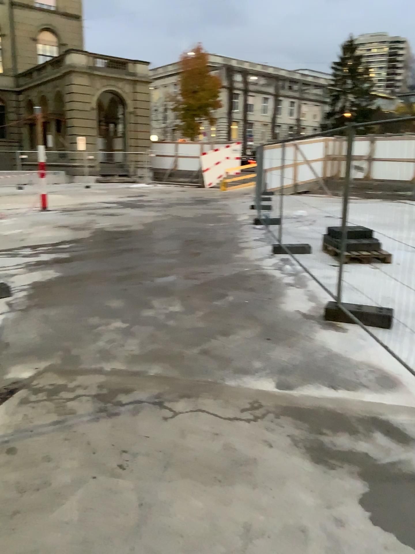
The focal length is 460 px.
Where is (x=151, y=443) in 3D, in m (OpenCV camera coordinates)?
(-0.32, 1.00, 2.67)

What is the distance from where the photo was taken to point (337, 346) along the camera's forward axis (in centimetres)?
423

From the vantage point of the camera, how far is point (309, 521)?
2096 mm

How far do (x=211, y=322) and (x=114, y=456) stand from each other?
240 centimetres

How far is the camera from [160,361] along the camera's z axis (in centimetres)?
389

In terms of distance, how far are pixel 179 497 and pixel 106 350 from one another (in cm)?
207

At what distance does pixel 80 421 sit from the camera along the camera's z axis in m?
2.90

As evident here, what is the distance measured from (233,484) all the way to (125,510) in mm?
554

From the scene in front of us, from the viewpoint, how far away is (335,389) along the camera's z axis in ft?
11.3

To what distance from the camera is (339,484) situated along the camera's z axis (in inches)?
92.7

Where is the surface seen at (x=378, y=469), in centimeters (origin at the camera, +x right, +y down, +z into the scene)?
(93, 108, 249)

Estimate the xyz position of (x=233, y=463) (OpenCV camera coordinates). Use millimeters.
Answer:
(147, 1051, 2512)

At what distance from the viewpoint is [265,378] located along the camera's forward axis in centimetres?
360

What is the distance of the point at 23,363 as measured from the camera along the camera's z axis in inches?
152

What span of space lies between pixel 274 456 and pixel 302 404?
0.69 m

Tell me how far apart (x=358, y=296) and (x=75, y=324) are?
117 inches

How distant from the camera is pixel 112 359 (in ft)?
12.9
